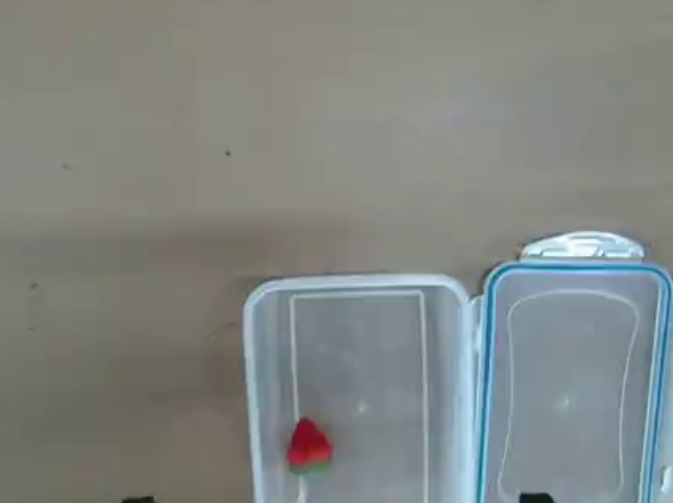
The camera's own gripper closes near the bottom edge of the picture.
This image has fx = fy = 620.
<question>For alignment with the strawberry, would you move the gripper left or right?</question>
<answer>left</answer>
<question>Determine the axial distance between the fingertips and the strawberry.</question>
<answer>~0.248 m</answer>
